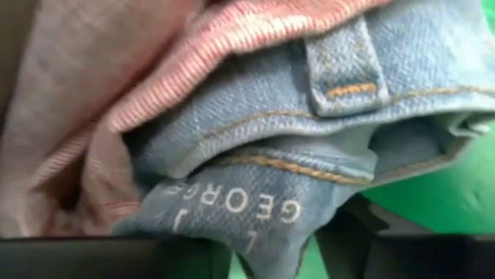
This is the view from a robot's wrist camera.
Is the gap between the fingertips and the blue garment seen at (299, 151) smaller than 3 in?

Yes.

